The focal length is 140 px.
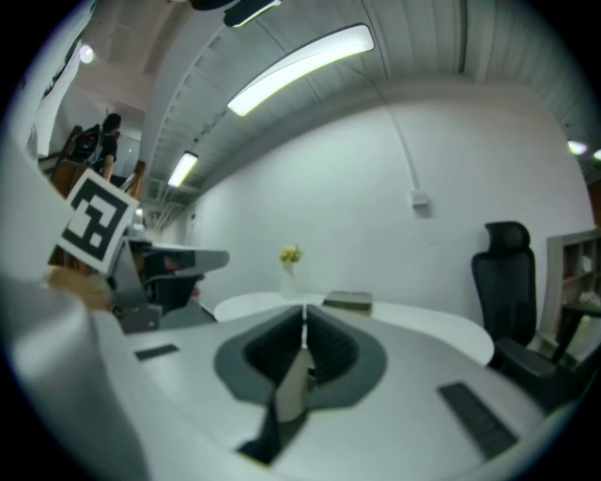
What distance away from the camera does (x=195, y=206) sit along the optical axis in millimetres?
2793

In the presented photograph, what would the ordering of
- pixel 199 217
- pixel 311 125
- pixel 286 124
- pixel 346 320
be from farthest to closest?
pixel 199 217 → pixel 286 124 → pixel 311 125 → pixel 346 320

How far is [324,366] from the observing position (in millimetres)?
73

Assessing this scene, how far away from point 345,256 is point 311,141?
1.074 meters

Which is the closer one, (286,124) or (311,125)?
(311,125)

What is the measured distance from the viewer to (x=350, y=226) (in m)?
0.903

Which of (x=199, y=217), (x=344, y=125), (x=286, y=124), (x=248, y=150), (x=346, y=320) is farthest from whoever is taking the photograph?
(x=199, y=217)

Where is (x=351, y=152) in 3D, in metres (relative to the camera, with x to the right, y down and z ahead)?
(0.363, -0.638, 0.947)

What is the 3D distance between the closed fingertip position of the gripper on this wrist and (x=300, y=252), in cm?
79.9

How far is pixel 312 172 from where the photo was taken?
44.06 inches

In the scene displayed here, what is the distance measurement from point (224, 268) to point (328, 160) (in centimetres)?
173.0

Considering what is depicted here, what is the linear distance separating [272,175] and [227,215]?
0.903 m

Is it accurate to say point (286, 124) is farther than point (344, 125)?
Yes

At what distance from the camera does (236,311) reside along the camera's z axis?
2.006 ft

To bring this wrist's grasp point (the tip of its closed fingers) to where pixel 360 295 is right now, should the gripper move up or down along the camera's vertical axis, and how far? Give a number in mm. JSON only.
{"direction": "down", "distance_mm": 274}

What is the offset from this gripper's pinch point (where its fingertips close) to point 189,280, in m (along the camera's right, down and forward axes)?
(-0.140, 0.003, 0.042)

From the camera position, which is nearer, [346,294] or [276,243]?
[346,294]

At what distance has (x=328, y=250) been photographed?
38.14 inches

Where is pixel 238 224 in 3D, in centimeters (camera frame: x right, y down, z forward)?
(-77.6, -15.6, 160.9)

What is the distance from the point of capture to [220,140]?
5.692 feet

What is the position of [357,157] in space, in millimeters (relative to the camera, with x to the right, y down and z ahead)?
(394, -584, 921)

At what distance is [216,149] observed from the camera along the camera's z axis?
1.936 metres

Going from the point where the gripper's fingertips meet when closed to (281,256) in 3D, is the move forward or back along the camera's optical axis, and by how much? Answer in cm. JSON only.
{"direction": "forward", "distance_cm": 75.8}

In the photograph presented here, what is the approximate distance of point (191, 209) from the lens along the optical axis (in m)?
2.985

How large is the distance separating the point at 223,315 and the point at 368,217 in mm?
959

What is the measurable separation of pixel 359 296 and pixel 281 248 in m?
0.731

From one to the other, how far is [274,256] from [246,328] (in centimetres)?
118.9
